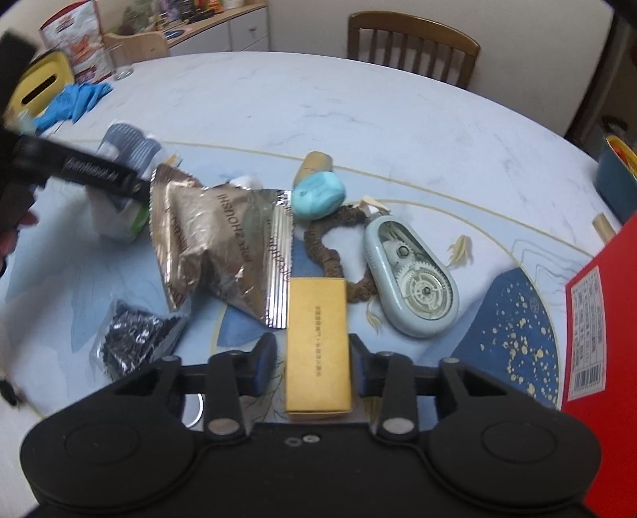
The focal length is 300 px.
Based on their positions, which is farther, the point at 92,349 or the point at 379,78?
the point at 379,78

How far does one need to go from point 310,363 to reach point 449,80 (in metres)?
1.126

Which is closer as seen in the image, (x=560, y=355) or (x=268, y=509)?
(x=268, y=509)

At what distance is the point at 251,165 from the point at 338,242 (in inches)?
4.51

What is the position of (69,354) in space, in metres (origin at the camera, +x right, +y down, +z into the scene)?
(-0.181, 0.061, 0.158)

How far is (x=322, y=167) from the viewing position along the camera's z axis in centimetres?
22.9

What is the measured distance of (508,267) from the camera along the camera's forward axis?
0.668ft

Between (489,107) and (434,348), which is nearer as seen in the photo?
(434,348)

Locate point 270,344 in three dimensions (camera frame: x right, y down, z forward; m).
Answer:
(-0.018, 0.031, 0.123)

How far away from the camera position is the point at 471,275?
0.199 metres

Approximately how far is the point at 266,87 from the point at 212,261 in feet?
1.027

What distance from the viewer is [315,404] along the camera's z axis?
112 mm

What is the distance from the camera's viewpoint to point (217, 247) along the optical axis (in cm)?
15.2

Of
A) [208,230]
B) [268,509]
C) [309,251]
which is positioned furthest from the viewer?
[309,251]

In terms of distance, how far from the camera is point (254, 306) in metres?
0.168

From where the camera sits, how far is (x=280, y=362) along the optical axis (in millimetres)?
165

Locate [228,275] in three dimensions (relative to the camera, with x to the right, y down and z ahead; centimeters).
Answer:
(-4.6, 0.2, 15.8)

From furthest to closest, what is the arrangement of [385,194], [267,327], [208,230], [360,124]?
[360,124] > [385,194] > [267,327] > [208,230]

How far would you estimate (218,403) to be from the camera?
65 mm

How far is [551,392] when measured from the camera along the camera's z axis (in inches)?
5.90

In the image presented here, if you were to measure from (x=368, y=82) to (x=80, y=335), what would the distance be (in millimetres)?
451

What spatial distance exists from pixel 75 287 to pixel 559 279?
417mm

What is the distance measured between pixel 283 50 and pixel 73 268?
1.170m
